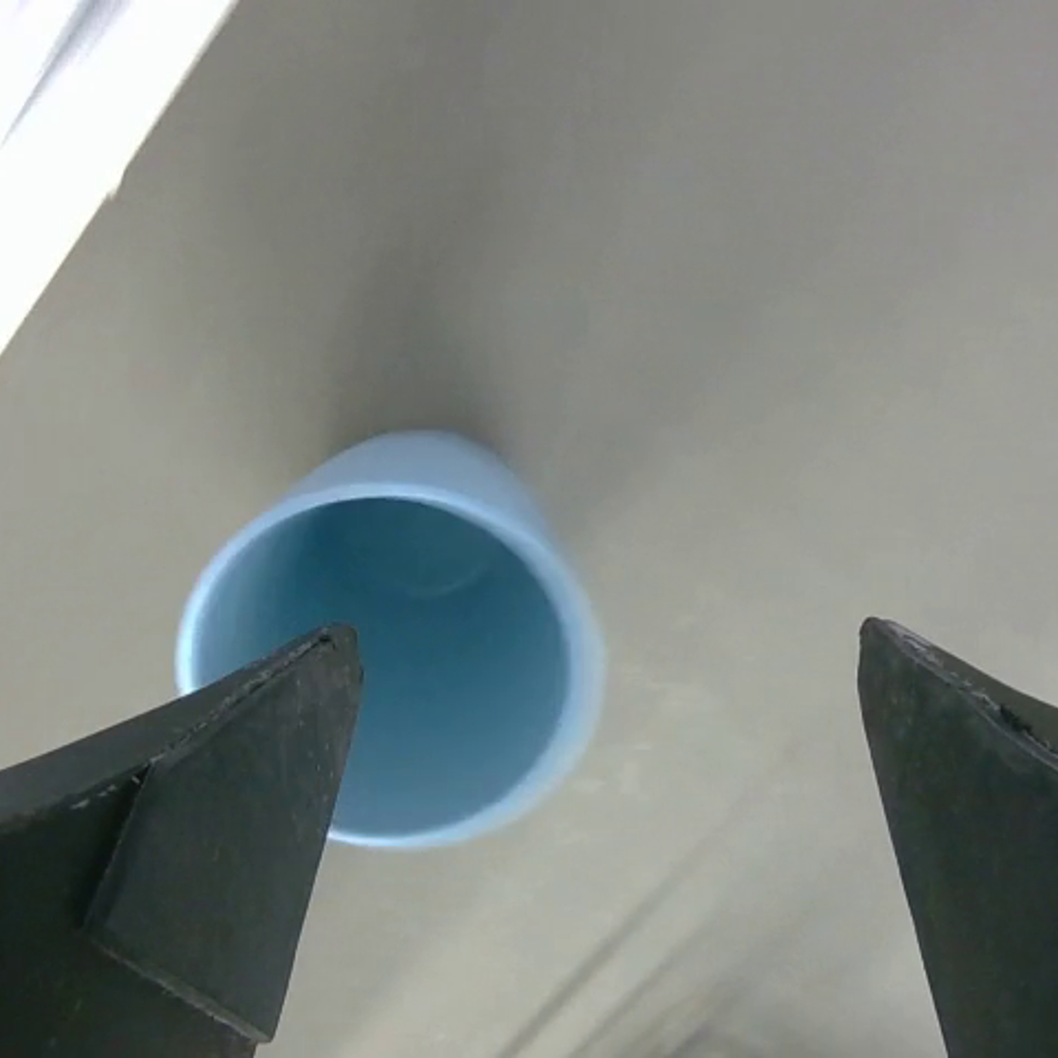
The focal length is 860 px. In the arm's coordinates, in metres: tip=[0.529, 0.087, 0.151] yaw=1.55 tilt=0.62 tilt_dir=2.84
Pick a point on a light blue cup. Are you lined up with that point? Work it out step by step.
Light blue cup: at (402, 640)
Spot straight below the gripper: (582, 592)
Offset right in the image ≈ -0.041 m
Offset up in the image ≈ -0.038 m
Image right, in the arm's axes = (cos(yaw), sin(yaw)) = (cos(1.55), sin(1.55)) = (0.021, 1.000)
Image up, in the arm's axes = (-sin(yaw), cos(yaw)) = (-1.000, 0.021)
Move = offset right · image right + offset up · image up = -0.041 · (0.021, 1.000) + (-0.038) · (-1.000, 0.021) = (0.037, -0.042) m
Goal = tip + move = (0.529, 0.087) + (0.037, -0.042) = (0.566, 0.045) m
Distance to move = √(0.037² + (-0.042)²) = 0.056 m
Lined up (within 0.02 m)? 0.056 ≥ 0.02, so no
